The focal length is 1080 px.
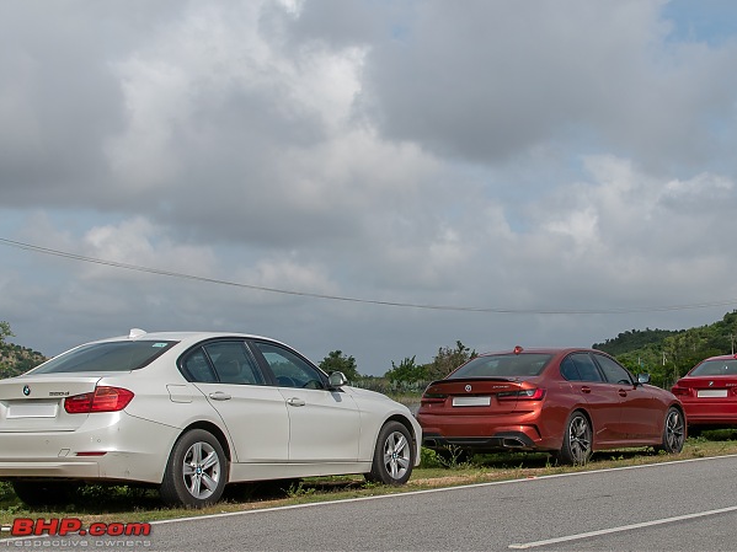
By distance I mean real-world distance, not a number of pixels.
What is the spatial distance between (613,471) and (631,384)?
273 cm

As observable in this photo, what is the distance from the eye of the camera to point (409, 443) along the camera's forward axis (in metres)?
11.9

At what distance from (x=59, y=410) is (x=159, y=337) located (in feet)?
4.55

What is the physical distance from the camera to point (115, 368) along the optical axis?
9495 millimetres

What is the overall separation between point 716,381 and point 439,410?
7146mm

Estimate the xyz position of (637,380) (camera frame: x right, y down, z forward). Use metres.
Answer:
(3.89, 1.51, 15.49)

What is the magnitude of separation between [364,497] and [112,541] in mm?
3330

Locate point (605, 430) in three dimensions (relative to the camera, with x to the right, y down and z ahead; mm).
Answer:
(3174, 2073, 14368)

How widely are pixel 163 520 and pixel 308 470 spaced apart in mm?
2250

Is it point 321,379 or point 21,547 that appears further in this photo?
point 321,379

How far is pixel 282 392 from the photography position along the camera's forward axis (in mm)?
10527

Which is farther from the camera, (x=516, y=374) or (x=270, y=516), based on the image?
(x=516, y=374)

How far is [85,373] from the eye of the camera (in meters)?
9.36

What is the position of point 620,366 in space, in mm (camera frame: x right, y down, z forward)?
(3648, 1318, 15537)

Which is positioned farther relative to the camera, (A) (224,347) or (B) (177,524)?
(A) (224,347)

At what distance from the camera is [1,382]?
30.8ft

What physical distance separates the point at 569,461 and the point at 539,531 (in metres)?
5.80

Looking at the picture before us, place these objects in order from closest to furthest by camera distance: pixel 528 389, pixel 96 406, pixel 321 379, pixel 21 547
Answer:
pixel 21 547 < pixel 96 406 < pixel 321 379 < pixel 528 389

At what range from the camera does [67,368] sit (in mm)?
9725

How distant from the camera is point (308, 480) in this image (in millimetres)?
12507

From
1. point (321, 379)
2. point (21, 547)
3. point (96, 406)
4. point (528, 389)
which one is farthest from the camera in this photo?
point (528, 389)

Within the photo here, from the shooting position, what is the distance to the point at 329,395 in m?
11.1

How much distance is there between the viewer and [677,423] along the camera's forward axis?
1614 cm
